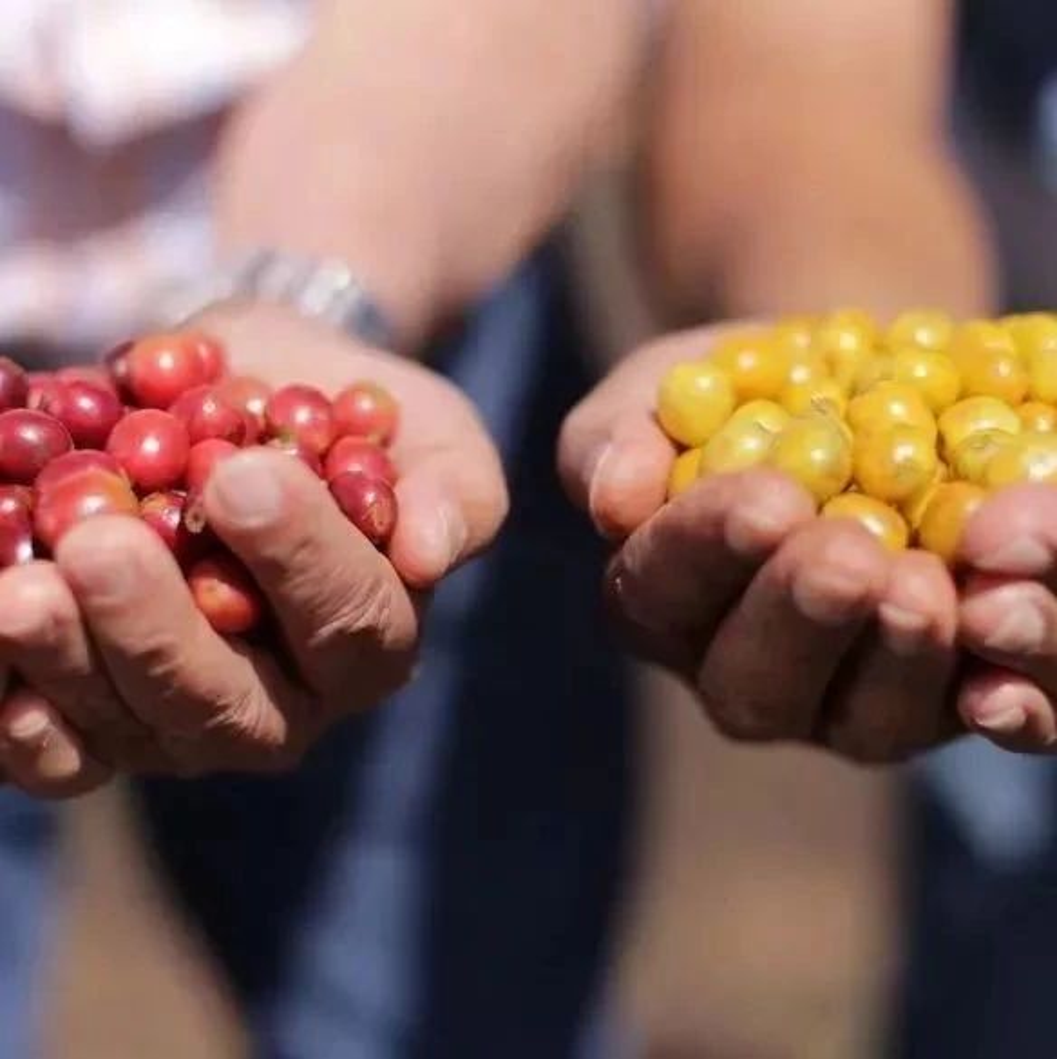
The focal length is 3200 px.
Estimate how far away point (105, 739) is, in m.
0.610
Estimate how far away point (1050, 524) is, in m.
0.579
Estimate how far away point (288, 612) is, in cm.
59.4
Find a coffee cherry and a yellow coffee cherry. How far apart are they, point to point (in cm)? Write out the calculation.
Coffee cherry: pixel (80, 504), depth ≈ 59.1 cm
Yellow coffee cherry: pixel (813, 457), depth ≈ 60.5 cm
Offset in the image plane ≈ 13.7 cm
Depth offset = 60.5 − 59.1 = 1.4 cm
Straight-line distance = √(offset in the image plane² + depth offset²) = √(13.7² + 1.4²) = 13.8 cm
